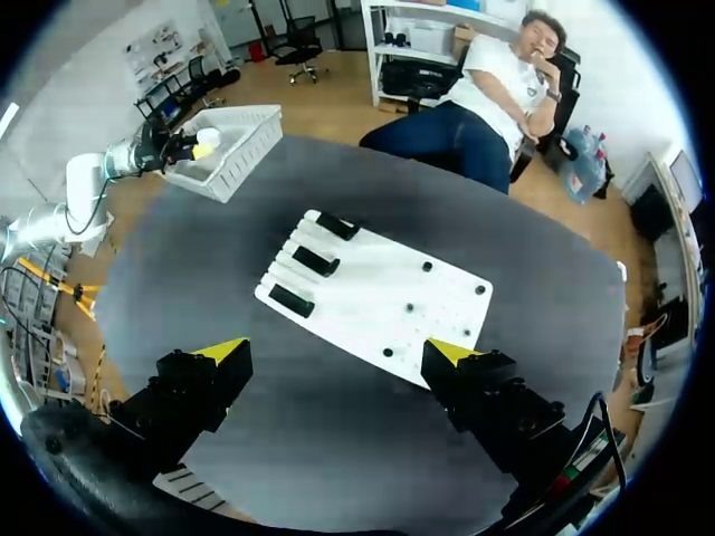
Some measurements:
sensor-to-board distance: 295 millimetres
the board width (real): 159 millimetres
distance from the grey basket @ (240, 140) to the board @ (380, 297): 373 millimetres
